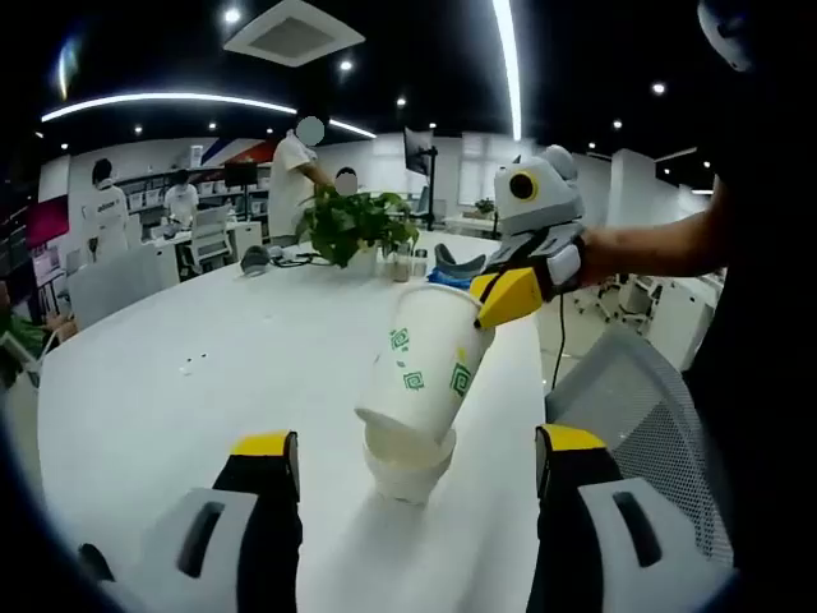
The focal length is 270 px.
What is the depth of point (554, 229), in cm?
20.7
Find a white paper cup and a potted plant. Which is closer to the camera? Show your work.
White paper cup: at (432, 351), depth: about 14.2 cm
Potted plant: at (347, 226), depth: about 72.1 cm
Comparison: 14.2 < 72.1
Closer: white paper cup
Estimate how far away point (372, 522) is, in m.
0.202
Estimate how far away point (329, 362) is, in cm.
45.3
